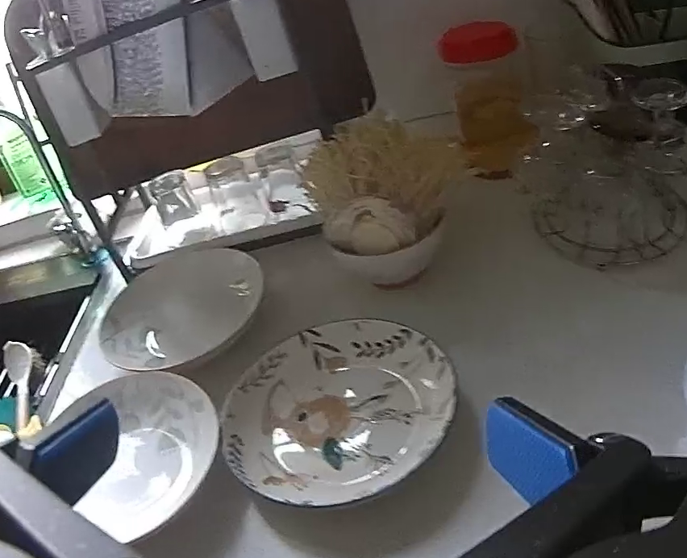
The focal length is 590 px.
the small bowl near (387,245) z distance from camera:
514 millimeters
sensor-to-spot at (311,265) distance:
637 millimeters
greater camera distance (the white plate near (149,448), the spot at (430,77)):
the spot at (430,77)
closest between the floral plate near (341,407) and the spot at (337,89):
the floral plate near (341,407)
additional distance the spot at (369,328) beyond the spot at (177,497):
91 millimeters
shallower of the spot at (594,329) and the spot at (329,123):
the spot at (594,329)
